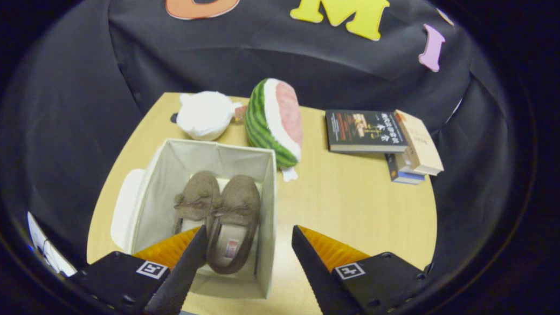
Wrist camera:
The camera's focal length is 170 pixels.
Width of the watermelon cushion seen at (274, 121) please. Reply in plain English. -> I'd say 135 millimeters.
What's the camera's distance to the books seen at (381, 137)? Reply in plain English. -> Estimated at 434 millimeters.
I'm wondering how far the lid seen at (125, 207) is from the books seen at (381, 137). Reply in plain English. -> Around 758 millimeters.
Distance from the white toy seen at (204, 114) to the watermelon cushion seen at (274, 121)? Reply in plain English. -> It's about 182 millimeters.
